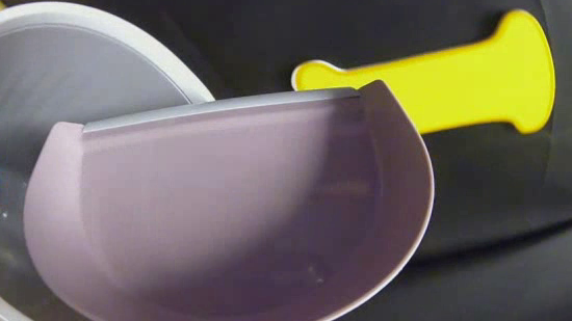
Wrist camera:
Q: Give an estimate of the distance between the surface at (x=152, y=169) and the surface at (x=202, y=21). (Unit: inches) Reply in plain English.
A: ~8.1 inches
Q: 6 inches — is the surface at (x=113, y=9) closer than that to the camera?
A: No.
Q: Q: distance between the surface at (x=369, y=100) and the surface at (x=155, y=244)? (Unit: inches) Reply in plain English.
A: Roughly 6.0 inches.
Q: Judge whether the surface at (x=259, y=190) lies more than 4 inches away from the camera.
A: Yes.
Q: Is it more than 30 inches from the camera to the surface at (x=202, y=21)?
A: No.
